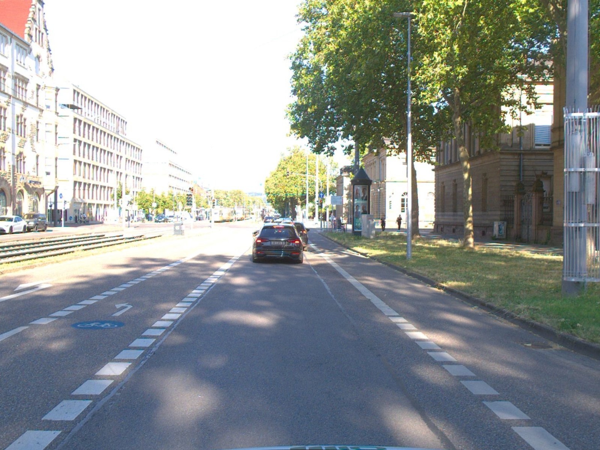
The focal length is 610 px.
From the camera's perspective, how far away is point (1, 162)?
58312mm

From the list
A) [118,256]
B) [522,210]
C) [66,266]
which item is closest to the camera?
[66,266]

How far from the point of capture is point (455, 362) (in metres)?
6.88

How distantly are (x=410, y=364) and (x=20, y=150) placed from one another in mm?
63525

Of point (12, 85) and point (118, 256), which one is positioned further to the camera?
point (12, 85)

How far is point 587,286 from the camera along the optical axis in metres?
12.4

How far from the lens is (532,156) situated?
37.8 meters

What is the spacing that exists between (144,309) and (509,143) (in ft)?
107

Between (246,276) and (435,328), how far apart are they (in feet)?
28.5

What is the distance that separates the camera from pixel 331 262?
2321 centimetres

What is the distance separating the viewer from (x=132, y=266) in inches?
754

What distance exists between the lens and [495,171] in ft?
128

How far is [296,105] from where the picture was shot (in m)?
34.9

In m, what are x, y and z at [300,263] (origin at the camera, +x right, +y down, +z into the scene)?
(0.00, 1.35, 22.21)

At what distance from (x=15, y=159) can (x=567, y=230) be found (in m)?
60.5

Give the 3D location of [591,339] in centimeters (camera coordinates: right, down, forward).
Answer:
(372, 140, 769)

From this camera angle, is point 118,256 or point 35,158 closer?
point 118,256

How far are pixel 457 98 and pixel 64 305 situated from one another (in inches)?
1081

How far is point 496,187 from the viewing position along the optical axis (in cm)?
3863

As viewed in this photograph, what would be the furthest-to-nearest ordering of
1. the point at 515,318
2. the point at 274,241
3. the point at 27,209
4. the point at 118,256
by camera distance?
the point at 27,209, the point at 118,256, the point at 274,241, the point at 515,318

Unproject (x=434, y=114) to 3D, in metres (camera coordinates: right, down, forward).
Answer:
(8.74, -6.82, 39.17)

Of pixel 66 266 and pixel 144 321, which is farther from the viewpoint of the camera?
pixel 66 266

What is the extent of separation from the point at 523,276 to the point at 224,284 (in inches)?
289
